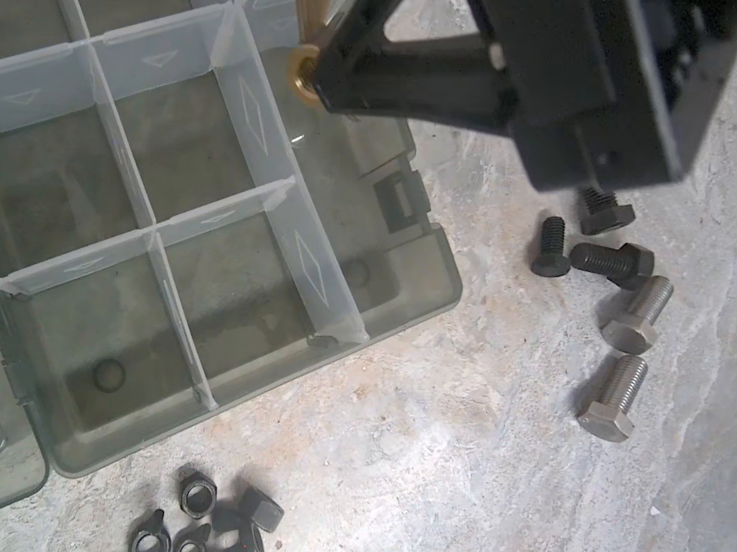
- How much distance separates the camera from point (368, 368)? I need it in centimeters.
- 28.6 centimeters.
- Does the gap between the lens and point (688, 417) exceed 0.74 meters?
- No.
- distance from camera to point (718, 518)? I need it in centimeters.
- 39.1 centimeters.
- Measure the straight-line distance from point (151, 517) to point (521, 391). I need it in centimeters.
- 22.4 centimeters.
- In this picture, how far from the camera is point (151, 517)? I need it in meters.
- 0.222 meters.
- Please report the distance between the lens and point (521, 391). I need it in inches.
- 13.0 inches.
